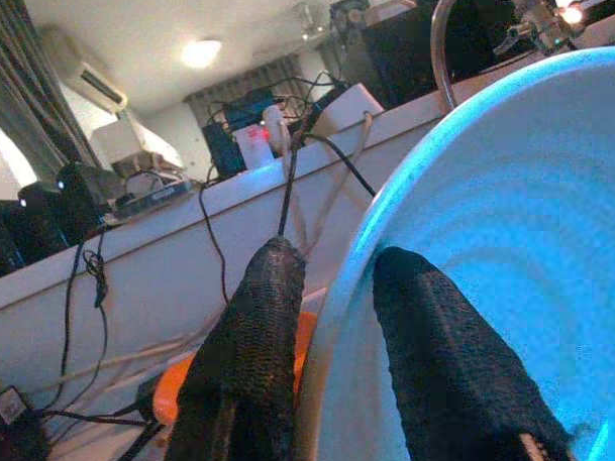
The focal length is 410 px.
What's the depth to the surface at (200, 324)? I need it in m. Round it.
Its depth is about 0.58 m.
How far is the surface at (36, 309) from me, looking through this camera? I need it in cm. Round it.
I'd say 55 cm.
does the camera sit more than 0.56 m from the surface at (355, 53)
yep
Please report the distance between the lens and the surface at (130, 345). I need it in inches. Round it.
Looks like 22 in.
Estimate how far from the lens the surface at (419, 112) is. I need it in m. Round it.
Roughly 0.58 m.
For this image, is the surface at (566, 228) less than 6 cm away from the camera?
nope
